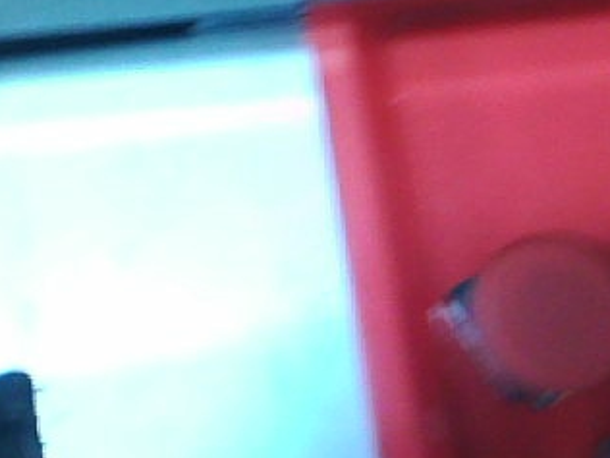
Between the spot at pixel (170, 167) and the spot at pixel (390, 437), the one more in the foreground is the spot at pixel (390, 437).
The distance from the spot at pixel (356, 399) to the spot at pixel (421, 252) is 5 cm.
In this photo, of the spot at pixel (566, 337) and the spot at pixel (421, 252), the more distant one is the spot at pixel (421, 252).
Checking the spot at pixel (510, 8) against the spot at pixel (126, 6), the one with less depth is the spot at pixel (126, 6).
